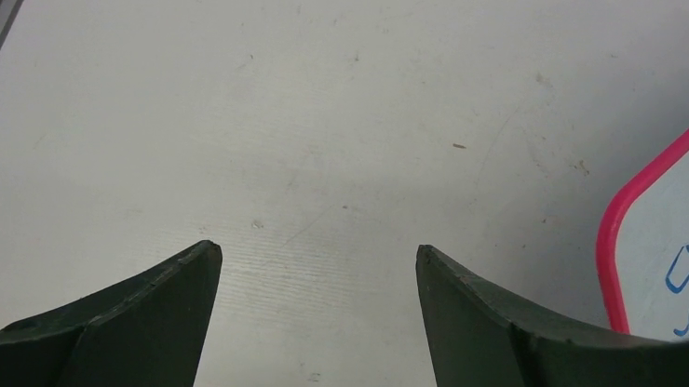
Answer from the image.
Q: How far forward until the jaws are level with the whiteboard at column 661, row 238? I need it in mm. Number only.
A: 22
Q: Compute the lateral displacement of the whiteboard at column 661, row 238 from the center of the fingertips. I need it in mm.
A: 154 to the right
